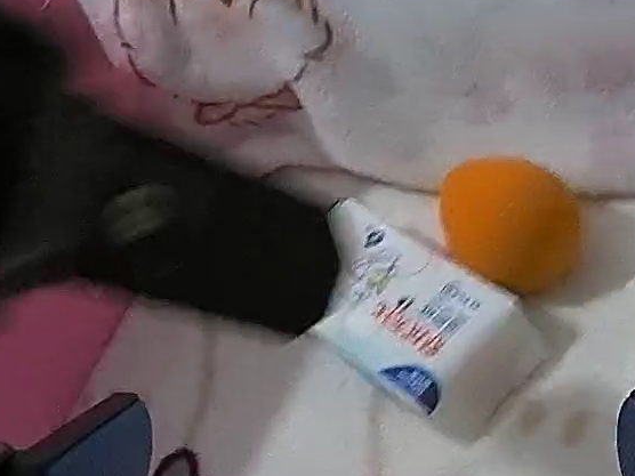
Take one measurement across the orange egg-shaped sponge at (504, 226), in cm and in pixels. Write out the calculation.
Physical size ~ 4.2 cm
Edge pixels: (441, 226), (580, 226)
Apparent size = 580 - 441 = 139 px
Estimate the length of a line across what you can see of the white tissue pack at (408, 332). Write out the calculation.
Physical size ~ 4.3 cm
Edge pixels: (374, 385), (454, 262)
Apparent size = sqrt((454 - 374)**2 + (385 - 262)**2) = 147 px
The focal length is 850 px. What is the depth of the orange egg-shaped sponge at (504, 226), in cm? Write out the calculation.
Depth = focal length * physical size / apparent size = 850 * 4.2 / 139 = 25.7 cm
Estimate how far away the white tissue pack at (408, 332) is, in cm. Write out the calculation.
Depth = focal length * physical size / apparent size = 850 * 4.3 / 147 = 24.9 cm
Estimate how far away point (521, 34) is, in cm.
26.1
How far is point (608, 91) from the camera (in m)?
0.257
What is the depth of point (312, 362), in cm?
26.6
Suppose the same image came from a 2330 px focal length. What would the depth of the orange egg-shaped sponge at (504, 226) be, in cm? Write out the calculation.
Depth = focal length * physical size / apparent size = 2330 * 4.2 / 139 = 70.4 cm
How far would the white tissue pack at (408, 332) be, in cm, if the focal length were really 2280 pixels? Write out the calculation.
Depth = focal length * physical size / apparent size = 2280 * 4.3 / 147 = 66.7 cm
